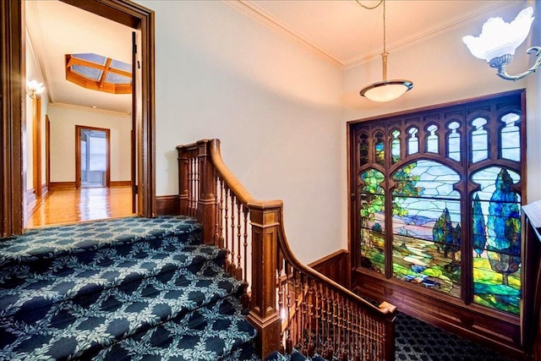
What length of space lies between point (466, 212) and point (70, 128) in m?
9.10

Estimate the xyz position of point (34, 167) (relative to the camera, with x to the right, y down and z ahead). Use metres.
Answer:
(-4.07, -0.22, 3.99)

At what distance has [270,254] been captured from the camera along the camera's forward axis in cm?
149

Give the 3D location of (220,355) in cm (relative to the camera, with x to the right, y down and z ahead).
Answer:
(-27, 93, 122)

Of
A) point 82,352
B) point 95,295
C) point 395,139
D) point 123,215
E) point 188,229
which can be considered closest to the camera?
point 82,352

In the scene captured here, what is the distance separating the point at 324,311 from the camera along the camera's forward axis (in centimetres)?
181

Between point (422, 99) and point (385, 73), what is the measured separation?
1.05m

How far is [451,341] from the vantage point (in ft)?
9.64

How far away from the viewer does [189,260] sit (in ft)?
5.51

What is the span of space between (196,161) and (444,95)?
3213mm

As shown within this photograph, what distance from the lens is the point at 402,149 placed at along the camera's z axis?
354 centimetres

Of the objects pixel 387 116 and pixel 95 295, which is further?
pixel 387 116

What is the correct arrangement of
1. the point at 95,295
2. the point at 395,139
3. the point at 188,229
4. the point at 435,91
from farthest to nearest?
the point at 395,139 > the point at 435,91 > the point at 188,229 > the point at 95,295

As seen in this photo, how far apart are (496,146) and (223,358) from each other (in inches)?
141

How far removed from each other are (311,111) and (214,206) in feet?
7.58

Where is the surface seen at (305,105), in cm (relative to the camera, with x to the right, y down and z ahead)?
(52, -112, 345)

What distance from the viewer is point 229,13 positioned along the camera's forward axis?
263cm

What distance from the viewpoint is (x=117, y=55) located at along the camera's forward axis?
10.9ft

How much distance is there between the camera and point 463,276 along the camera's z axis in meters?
3.00

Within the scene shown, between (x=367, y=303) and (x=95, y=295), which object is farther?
(x=367, y=303)

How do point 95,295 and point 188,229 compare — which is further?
point 188,229

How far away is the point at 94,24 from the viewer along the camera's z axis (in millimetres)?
2703

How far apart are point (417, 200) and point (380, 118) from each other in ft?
4.48
